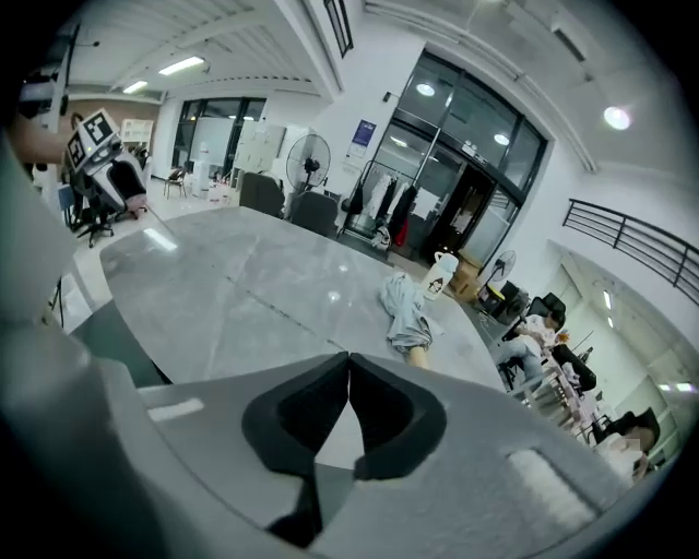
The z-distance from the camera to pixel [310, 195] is 1290 millimeters.
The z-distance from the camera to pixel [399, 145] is 2552 millimeters.
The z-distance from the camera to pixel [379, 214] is 2795 millimeters.
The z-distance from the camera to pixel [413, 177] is 2785 millimeters.
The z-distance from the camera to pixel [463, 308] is 2618 millimeters.
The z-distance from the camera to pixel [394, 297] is 405 millimeters.
